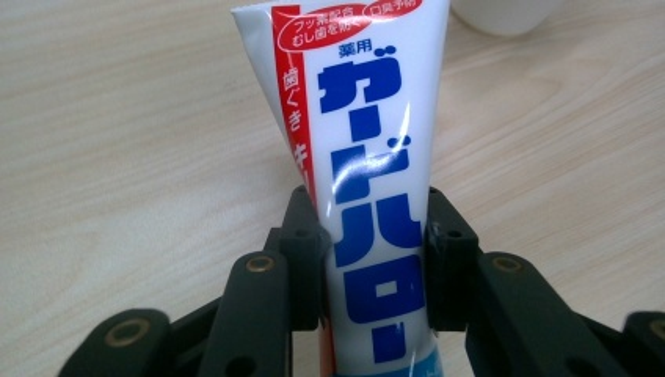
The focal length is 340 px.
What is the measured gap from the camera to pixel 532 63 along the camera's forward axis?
20.1 cm

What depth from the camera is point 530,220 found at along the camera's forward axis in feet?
0.60

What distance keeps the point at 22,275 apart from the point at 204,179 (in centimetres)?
8.3

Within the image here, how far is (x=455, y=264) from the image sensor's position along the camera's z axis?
0.08 metres

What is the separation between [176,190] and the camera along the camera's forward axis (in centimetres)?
15.8

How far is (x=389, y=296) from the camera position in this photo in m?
0.08

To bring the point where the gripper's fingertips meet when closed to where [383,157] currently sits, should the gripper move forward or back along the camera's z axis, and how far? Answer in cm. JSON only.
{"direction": "back", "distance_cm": 3.4}

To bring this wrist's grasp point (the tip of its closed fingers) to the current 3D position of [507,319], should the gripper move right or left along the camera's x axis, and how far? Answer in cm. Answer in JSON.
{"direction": "right", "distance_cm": 2.0}

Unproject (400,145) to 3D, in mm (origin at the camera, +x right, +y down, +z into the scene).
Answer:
(16, -10, 79)

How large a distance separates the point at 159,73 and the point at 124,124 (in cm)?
3.1

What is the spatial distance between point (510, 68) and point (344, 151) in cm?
16.8

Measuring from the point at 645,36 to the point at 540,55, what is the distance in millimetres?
79

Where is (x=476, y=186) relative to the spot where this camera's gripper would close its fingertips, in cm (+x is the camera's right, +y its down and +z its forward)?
(6.7, -0.9, 6.7)

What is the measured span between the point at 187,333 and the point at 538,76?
8.78 inches

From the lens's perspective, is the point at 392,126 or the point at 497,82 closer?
the point at 392,126

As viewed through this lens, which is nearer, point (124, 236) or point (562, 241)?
point (124, 236)

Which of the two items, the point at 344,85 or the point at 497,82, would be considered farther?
the point at 497,82

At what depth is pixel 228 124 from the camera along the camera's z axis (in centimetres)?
16.8

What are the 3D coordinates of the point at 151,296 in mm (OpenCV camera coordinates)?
(-80, 47, 148)

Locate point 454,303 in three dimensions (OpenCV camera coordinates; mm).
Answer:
(28, 27, 80)

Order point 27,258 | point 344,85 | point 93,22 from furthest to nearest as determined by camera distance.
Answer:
point 93,22 > point 27,258 > point 344,85

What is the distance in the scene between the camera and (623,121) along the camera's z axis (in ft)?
0.67

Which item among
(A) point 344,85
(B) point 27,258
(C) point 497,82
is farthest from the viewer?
(C) point 497,82

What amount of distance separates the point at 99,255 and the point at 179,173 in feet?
0.16

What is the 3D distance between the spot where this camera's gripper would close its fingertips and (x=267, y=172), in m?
0.07

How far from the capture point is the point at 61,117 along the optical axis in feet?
0.52

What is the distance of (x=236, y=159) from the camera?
165 mm
